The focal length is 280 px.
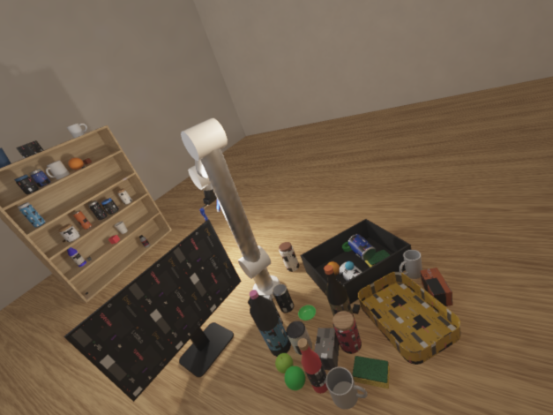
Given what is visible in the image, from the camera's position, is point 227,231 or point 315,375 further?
point 227,231

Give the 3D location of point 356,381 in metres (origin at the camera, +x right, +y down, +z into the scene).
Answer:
(0.262, 0.571, 0.919)

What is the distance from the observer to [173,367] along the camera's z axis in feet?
3.96

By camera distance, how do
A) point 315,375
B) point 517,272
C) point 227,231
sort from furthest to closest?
point 227,231 > point 517,272 > point 315,375

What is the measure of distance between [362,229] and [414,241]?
25.5 centimetres

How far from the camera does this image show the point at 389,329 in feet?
3.40

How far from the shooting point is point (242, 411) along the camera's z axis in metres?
0.96

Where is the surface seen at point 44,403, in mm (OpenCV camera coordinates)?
(-1050, 887, 1267)

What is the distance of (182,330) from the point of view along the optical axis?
112.9 centimetres

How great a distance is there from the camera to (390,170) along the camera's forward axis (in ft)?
6.75

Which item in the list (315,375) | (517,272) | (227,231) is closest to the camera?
(315,375)

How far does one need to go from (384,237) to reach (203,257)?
0.85m

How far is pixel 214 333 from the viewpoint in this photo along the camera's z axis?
1.28 metres

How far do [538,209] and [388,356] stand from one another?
40.13 inches

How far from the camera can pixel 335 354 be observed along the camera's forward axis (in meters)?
0.98

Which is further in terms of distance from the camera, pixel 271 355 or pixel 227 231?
pixel 227 231

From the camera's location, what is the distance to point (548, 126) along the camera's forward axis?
187.2 cm

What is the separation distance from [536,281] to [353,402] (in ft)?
2.60

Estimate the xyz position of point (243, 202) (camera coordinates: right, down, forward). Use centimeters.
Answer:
(-28.4, -4.1, 242.0)

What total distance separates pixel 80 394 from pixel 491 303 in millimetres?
1727

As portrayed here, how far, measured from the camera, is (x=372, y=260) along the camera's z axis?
4.119 ft

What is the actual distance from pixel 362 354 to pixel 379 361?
0.276 feet

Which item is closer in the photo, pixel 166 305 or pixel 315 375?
pixel 315 375
